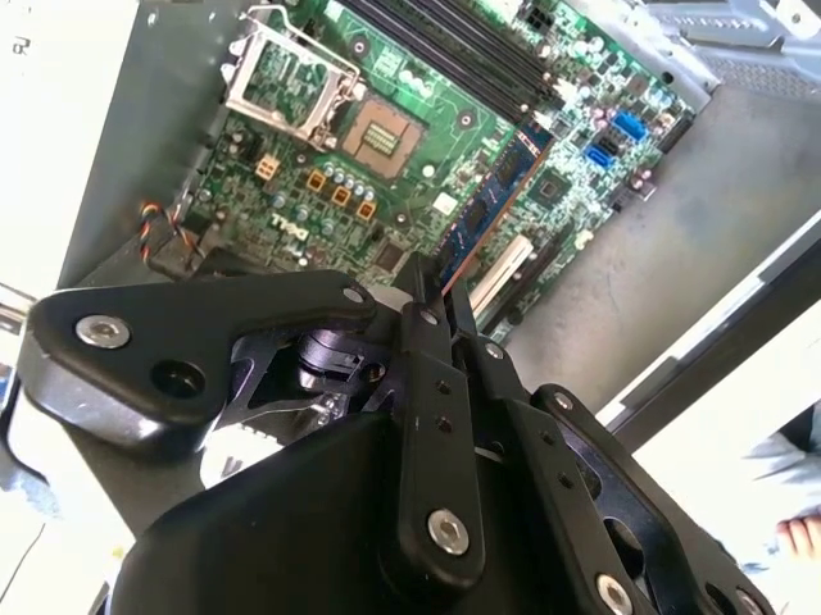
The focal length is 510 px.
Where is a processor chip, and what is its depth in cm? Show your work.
Pixel: (382, 137)
Opposite edges: (354, 120), (409, 155)
Size in the image = sqrt((409 - 354)**2 + (155 - 120)**2) = 65 px
Physical size ~ 4.0 cm
Distance from the camera = focal length * physical size / size in the image = 510 * 4.0 / 65 = 31.4 cm
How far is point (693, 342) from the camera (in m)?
0.214
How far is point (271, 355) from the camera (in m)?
0.098
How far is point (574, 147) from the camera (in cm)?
32.0
